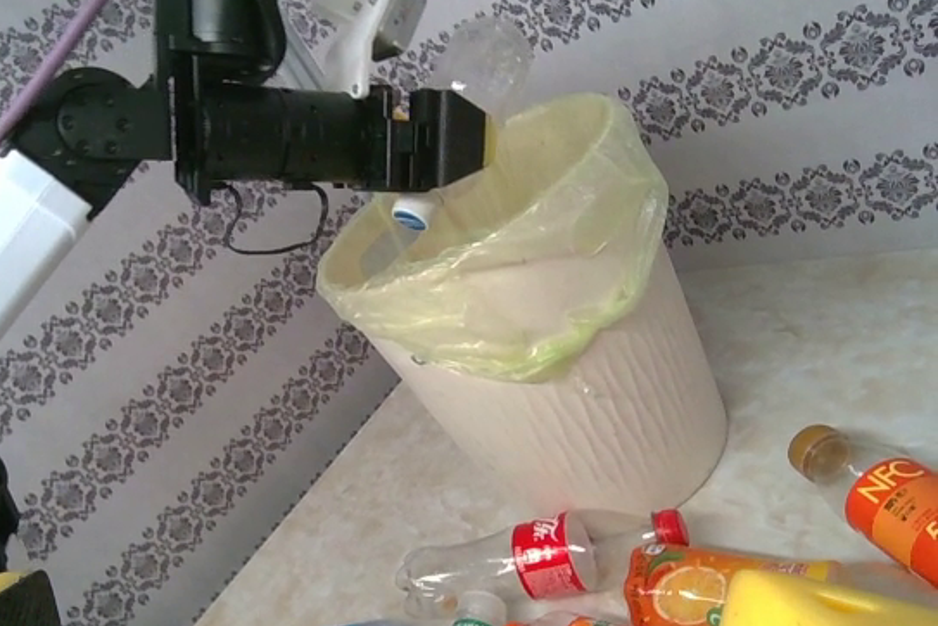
If this camera image were flipped horizontally once, which side of the orange NFC bottle at (887, 495) would the white cap at (413, 211) be on: right or left?

Right

Suppose the picture is reflected across a vertical line. Would the orange NFC bottle at (887, 495) then sit to the right or left of the white cap at (413, 211)?

Left

For a loop over y counting up from 0 in top-left-origin pixel coordinates, which is reached first, the white cap at (413, 211) or the orange NFC bottle at (887, 495)?

The white cap

Starting a slow upward pan at the bottom of the picture, which would a viewer see before the other: the orange NFC bottle at (887, 495) or the white cap at (413, 211)?

The orange NFC bottle

